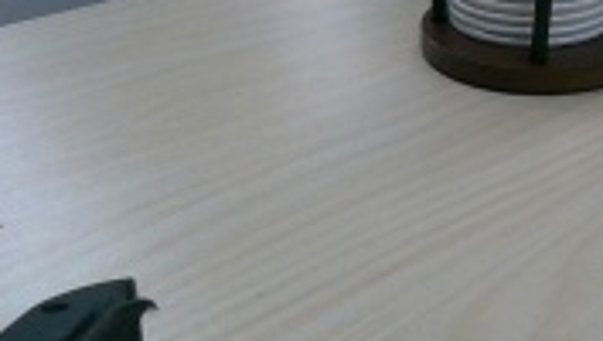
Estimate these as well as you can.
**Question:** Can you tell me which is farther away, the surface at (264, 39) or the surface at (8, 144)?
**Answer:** The surface at (264, 39).

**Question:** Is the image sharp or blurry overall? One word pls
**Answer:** Blurry

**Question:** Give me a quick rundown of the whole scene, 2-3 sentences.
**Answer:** A pale wood-grain tabletop fills most of the view and is largely empty. At the top right, partly cut off, is an object with a round dark base, black uprights and stacked whitish-grey rings or ridges. A dark gripper tip pokes in at the bottom left.

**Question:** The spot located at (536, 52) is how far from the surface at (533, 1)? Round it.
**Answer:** 0.02 meters.

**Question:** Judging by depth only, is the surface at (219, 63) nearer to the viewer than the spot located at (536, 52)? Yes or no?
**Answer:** No.

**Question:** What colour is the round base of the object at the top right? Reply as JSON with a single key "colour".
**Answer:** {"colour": "dark brown"}

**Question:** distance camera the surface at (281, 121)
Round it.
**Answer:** 0.30 meters.

